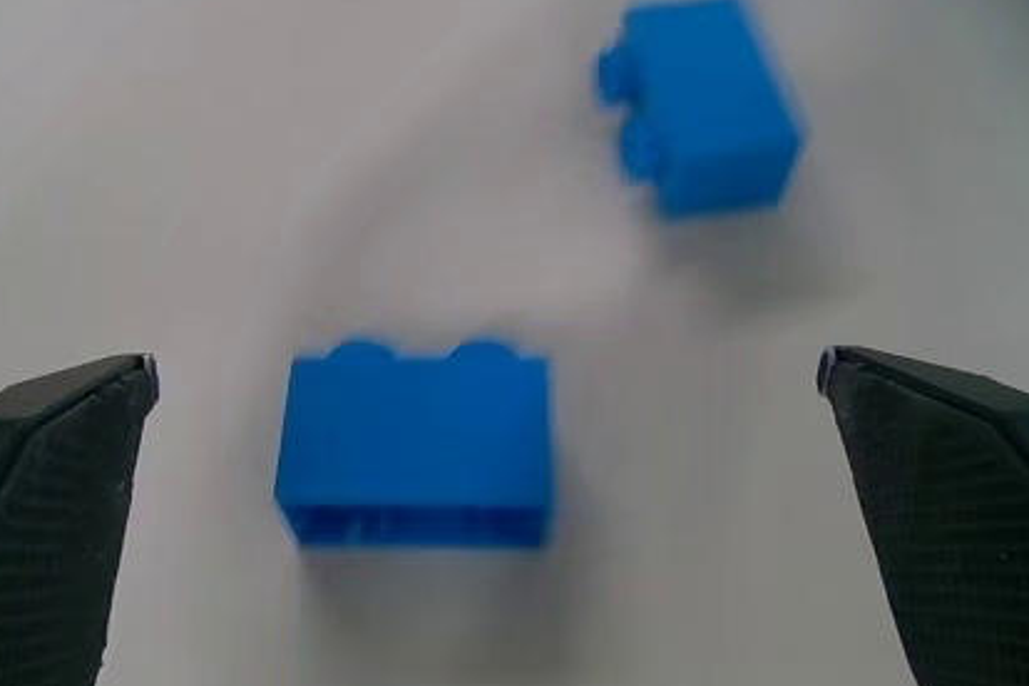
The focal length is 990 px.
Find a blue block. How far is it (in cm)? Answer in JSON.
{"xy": [406, 448], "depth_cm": 11.8}
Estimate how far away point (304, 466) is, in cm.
11.7
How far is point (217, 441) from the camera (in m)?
0.135
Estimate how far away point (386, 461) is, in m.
0.117
